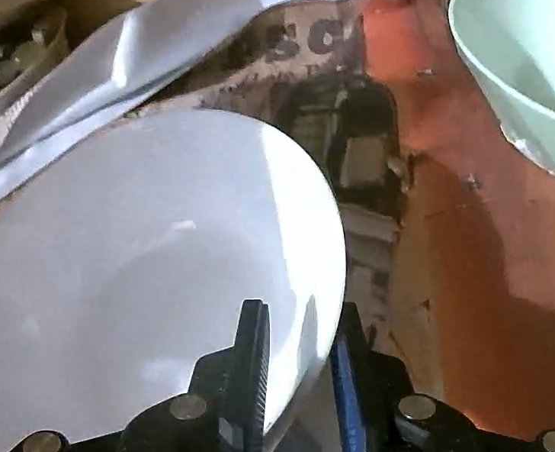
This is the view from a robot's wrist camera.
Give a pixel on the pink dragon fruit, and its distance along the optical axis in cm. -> I can't find the pink dragon fruit in this picture.
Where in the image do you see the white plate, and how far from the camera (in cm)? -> x=143, y=278, 18.1 centimeters
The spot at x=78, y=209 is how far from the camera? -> 17.9 centimeters
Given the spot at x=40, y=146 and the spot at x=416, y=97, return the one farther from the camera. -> the spot at x=40, y=146
